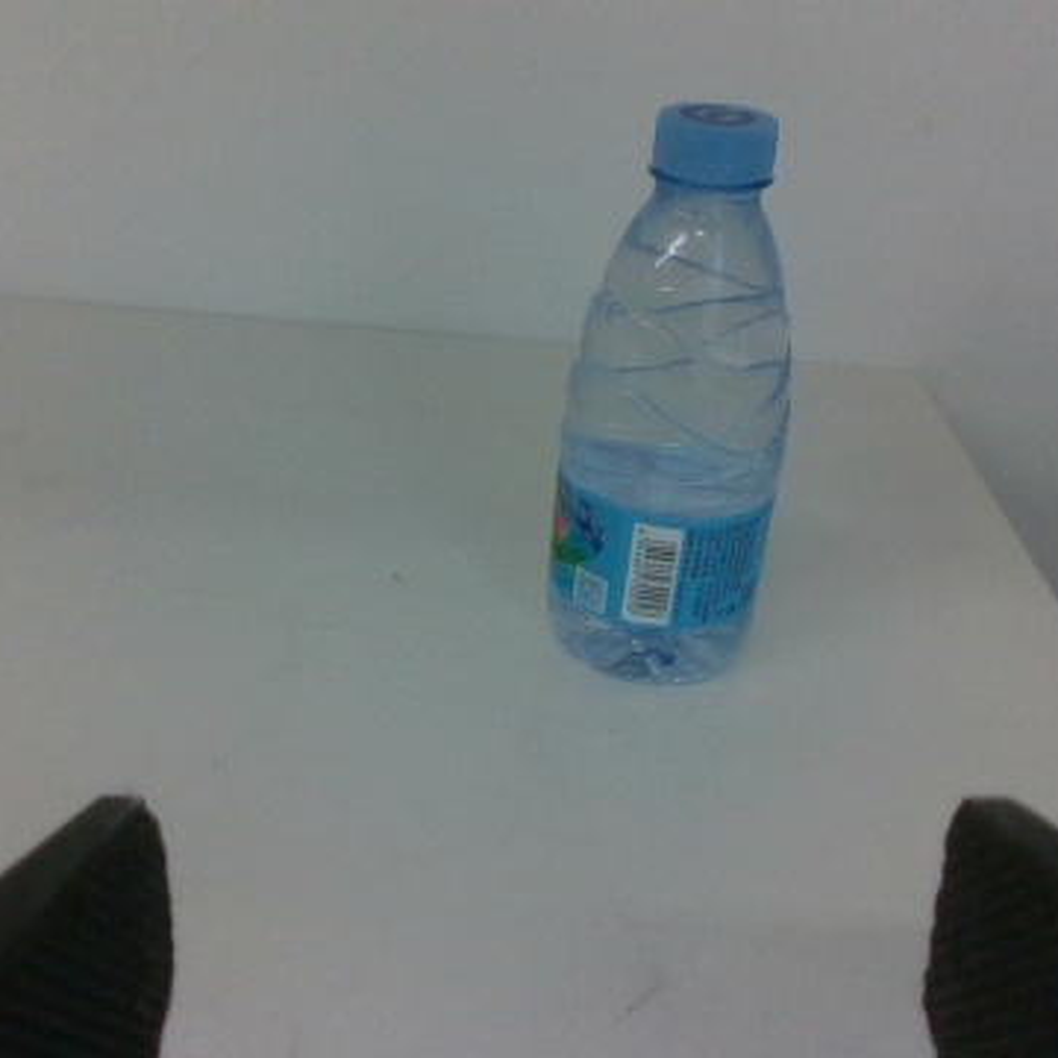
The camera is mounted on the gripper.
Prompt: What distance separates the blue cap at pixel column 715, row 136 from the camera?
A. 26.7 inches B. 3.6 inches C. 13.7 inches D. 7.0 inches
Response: C

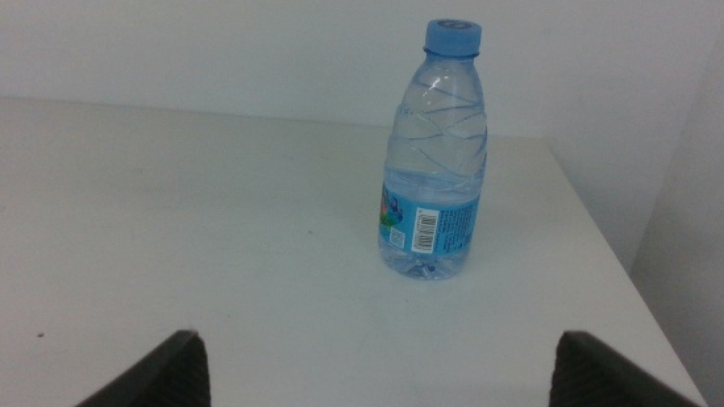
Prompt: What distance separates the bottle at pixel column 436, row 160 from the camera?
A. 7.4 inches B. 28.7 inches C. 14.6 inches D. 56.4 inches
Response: C

